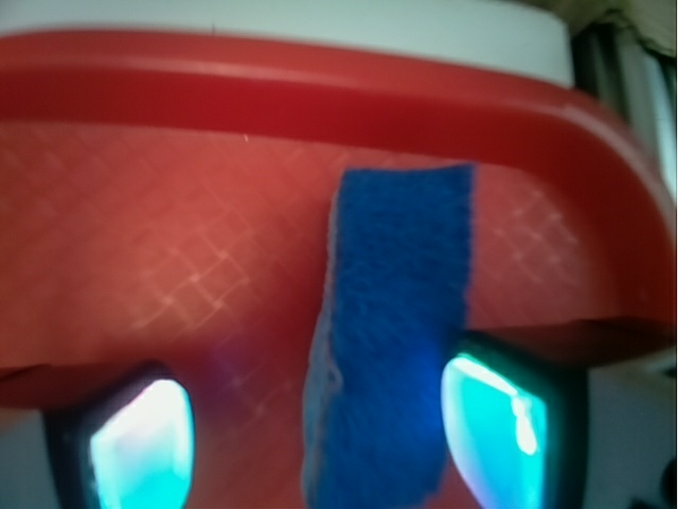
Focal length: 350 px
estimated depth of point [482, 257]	11 centimetres
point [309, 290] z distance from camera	11 centimetres
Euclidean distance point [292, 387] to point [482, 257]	7 centimetres
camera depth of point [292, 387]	10 centimetres
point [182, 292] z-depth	10 centimetres
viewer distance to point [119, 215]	10 centimetres
